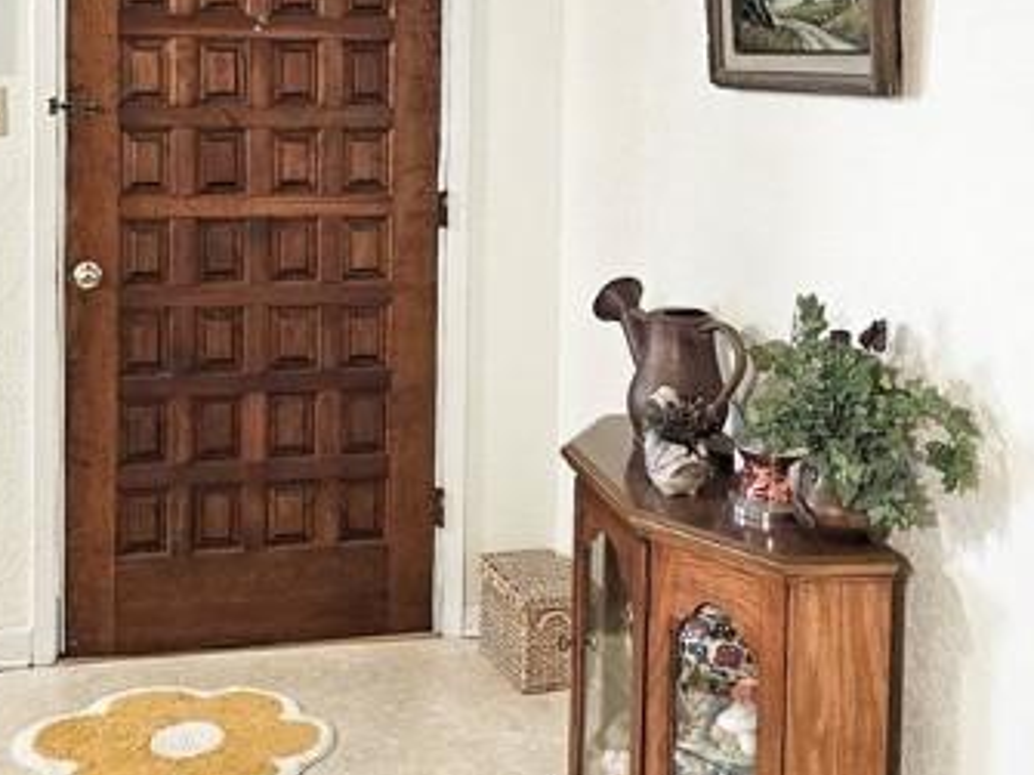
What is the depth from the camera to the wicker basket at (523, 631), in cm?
383.2
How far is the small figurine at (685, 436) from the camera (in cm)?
270.3
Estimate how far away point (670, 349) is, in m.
2.723
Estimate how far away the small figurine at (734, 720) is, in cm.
234.0
